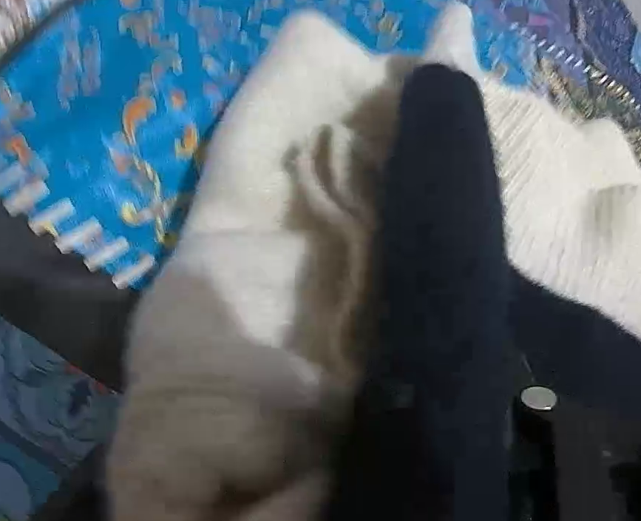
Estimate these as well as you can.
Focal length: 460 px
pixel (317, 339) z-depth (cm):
11.3
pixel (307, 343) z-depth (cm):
11.2
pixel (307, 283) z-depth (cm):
12.2
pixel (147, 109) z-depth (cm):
14.2
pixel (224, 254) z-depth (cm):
12.2
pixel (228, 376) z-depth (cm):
10.3
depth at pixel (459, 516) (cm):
6.7
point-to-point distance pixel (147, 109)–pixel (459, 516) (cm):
14.6
